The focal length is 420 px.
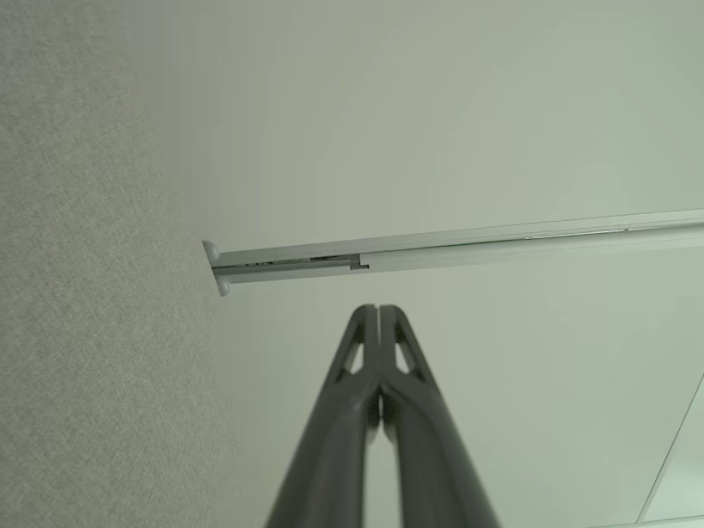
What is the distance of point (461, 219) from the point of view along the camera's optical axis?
29.15 inches

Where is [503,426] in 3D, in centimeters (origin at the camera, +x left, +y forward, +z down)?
(-37.1, 98.7, 39.9)

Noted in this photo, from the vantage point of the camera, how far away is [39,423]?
0.184 metres

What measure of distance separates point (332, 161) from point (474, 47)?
0.269 m

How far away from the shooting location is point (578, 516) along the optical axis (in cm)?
114.2

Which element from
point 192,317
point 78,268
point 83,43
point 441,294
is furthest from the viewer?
point 441,294

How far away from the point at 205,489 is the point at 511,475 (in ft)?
3.326

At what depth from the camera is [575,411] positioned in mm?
944

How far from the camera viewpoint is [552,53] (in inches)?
22.86

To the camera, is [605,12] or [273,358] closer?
[605,12]

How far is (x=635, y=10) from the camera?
541 millimetres

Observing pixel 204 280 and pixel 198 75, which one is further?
pixel 198 75

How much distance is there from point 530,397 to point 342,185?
2.178ft

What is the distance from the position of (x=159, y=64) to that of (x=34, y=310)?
0.555m

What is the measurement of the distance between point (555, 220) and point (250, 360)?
26.08 inches

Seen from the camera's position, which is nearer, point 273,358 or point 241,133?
point 241,133

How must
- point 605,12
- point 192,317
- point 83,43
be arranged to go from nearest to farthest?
point 83,43, point 192,317, point 605,12

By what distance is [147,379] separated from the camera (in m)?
0.270

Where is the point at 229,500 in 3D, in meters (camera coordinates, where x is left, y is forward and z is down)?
(0.107, 0.362, 0.206)

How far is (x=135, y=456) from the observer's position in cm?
24.4

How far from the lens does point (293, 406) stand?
0.955 m

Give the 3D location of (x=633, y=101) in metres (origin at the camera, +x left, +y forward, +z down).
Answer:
(-0.416, 0.594, -0.241)

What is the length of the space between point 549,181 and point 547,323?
1.024 feet
